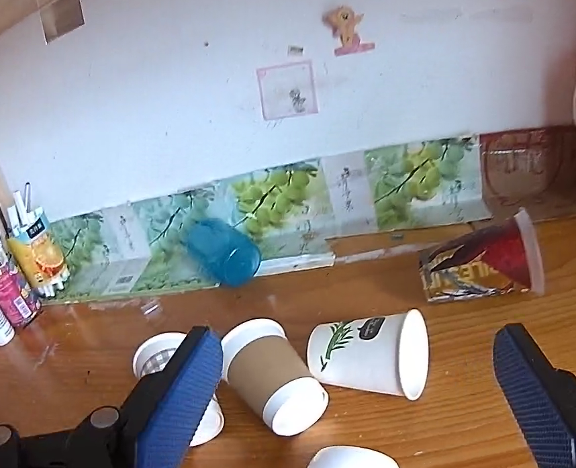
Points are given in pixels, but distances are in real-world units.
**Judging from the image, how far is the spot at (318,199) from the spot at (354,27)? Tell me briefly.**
It comes to 0.239 m.

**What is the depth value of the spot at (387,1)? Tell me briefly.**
0.434 m from the camera.

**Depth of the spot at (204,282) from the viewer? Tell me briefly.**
Maybe 0.556 m.

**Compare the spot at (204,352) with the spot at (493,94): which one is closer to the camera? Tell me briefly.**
The spot at (204,352), I think.

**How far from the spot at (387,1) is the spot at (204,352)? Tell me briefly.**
~0.471 m

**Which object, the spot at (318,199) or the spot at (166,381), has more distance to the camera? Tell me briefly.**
The spot at (318,199) is the farther one.

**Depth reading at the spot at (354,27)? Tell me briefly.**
Close to 0.456 m.

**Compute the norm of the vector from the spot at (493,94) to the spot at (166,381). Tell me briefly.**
0.523 m

